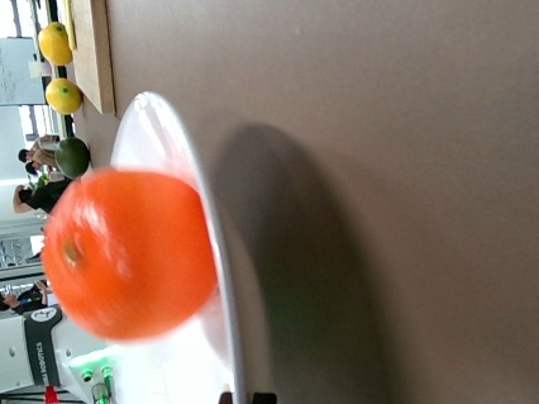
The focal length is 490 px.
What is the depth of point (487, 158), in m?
0.103
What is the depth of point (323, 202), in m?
0.168
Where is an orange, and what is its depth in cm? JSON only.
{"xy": [129, 265], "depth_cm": 17.8}
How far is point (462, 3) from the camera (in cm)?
10.2
